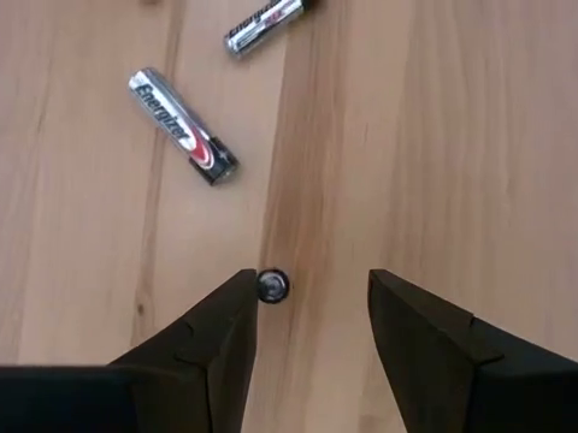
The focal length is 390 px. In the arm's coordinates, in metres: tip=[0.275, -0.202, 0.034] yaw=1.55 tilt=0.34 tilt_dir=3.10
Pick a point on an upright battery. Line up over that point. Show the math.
Upright battery: pixel (272, 286)
Where the gripper would land: (302, 270)
Error right in the image ~ -0.011 m
Error up in the image ~ -0.006 m
Image right, in the arm's axes = (cos(yaw), sin(yaw)) = (cos(1.55), sin(1.55)) = (0.021, 1.000)
Image up, in the arm's axes = (-sin(yaw), cos(yaw)) = (-1.000, 0.021)
Move = error right * image right + error up * image up = -0.011 * (0.021, 1.000) + (-0.006) * (-1.000, 0.021) = (0.006, -0.011) m
New position = tip + move = (0.275, -0.202) + (0.006, -0.011) = (0.281, -0.213) m
Length of the move = sqrt(0.006**2 + (-0.011)**2) = 0.013 m
Lined up to begin with (within 0.02 m)? 0.013 < 0.02, so yes
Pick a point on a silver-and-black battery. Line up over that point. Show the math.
Silver-and-black battery: pixel (183, 126)
Where the gripper would land: (302, 270)
Error right in the image ~ -0.044 m
Error up in the image ~ 0.053 m
Image right, in the arm's axes = (cos(yaw), sin(yaw)) = (cos(1.55), sin(1.55)) = (0.021, 1.000)
Image up, in the arm's axes = (-sin(yaw), cos(yaw)) = (-1.000, 0.021)
Move = error right * image right + error up * image up = -0.044 * (0.021, 1.000) + 0.053 * (-1.000, 0.021) = (-0.054, -0.043) m
New position = tip + move = (0.275, -0.202) + (-0.054, -0.043) = (0.221, -0.245) m
Length of the move = sqrt((-0.054)**2 + (-0.043)**2) = 0.069 m
Lined up to begin with (within 0.02 m)? 0.069 >= 0.02, so no
